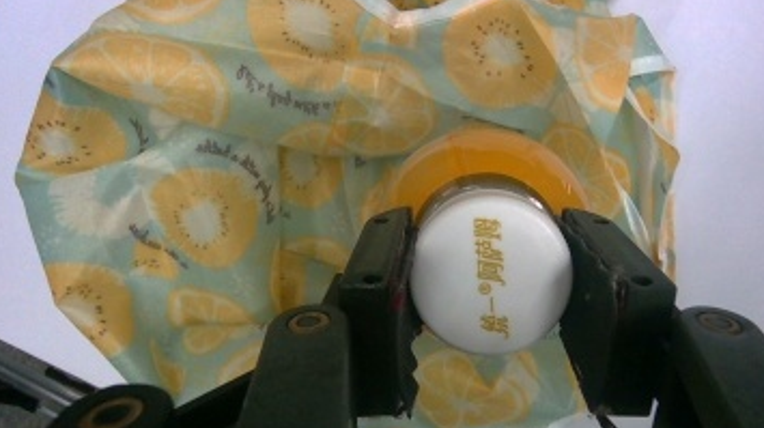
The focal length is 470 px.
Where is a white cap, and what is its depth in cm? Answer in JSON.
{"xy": [491, 269], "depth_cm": 9.1}
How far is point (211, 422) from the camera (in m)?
0.07
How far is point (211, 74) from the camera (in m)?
0.18
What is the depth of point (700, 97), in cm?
24.5
